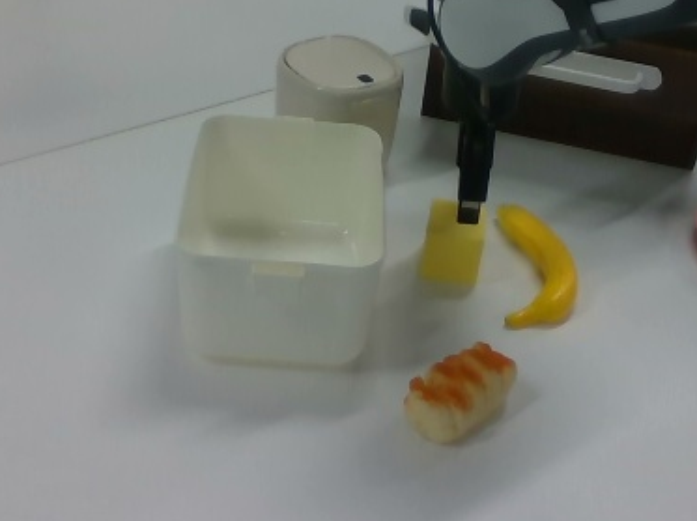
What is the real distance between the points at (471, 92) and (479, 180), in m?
0.082
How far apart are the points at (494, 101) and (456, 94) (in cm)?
3.6
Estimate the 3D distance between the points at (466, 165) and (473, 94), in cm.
6.6
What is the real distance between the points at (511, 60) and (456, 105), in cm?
20.0
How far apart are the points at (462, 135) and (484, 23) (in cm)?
24.5
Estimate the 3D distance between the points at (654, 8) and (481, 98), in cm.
29.6
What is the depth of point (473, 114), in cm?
105.7
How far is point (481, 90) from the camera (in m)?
1.042
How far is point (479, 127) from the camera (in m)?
1.064
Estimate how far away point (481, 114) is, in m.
1.055
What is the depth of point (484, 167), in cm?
105.0
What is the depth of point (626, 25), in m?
0.785
